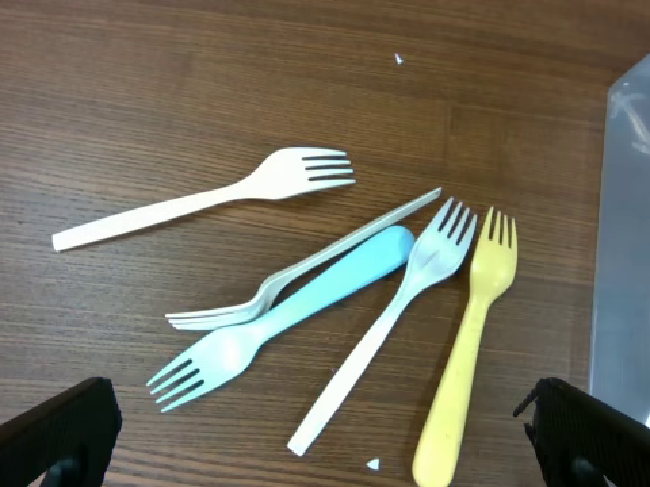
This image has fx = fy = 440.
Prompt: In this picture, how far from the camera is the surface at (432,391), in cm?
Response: 23.6 cm

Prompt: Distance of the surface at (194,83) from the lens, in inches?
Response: 10.4 in

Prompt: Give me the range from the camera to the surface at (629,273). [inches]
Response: 9.2 in

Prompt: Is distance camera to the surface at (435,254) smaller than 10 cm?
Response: No

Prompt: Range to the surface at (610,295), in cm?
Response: 24.8 cm

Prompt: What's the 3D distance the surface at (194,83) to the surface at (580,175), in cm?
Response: 24.7 cm

